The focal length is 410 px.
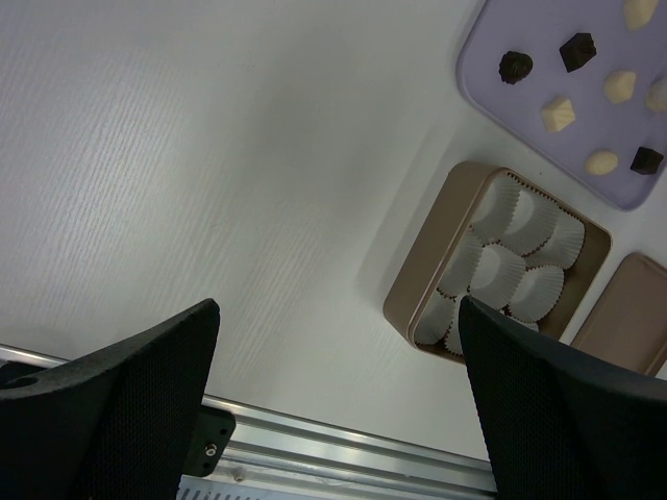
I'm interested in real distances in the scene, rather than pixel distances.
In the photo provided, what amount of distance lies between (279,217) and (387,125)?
0.414ft

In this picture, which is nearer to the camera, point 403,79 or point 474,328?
point 474,328

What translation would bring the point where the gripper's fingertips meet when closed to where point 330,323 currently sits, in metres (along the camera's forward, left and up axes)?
(0.257, 0.007, -0.052)

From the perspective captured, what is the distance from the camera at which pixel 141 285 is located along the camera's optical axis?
13.28 inches

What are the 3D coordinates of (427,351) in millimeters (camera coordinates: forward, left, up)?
(386, -83, -94)

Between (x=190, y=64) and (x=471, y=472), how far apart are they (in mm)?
578

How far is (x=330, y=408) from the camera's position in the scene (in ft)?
1.438

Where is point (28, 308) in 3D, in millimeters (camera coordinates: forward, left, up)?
(314, 242, -44)

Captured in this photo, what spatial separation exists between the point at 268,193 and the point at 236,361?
163 millimetres

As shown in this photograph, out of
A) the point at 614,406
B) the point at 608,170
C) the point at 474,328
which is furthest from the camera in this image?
the point at 608,170

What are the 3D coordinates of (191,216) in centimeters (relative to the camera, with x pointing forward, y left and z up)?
(33.4, 12.2, 3.0)

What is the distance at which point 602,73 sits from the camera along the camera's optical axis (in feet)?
1.382

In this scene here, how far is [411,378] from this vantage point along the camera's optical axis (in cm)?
46.2

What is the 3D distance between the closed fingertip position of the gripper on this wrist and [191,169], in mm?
226

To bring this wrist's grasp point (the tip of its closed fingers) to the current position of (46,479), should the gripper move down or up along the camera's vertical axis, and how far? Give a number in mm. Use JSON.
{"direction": "down", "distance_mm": 18}

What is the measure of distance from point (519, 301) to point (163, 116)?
389 millimetres

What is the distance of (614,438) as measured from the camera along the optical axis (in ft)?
0.207

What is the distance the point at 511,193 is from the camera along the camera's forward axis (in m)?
0.393

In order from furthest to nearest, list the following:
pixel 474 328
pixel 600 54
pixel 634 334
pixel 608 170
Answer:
pixel 634 334 → pixel 608 170 → pixel 600 54 → pixel 474 328

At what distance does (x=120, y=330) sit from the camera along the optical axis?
34.2cm

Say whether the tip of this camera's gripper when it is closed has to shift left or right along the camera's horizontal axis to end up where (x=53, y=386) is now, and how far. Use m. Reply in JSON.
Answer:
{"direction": "left", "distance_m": 0.048}

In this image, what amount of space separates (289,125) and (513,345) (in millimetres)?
283

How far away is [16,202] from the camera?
291mm

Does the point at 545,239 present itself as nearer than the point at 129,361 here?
No

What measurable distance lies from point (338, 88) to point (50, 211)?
0.798ft

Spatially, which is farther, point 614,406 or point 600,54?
point 600,54

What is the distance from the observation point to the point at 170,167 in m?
0.318
